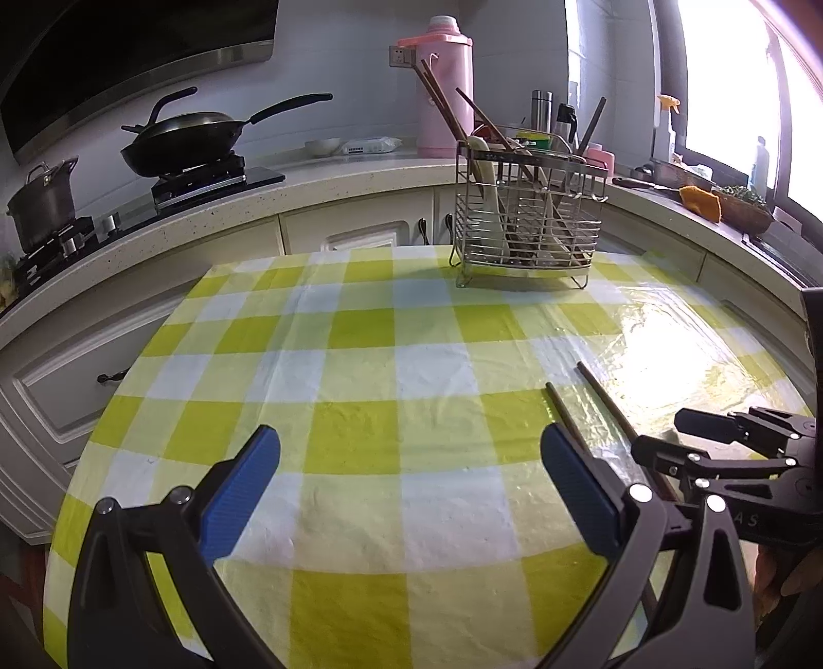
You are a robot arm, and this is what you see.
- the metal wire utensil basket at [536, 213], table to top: 6 inches
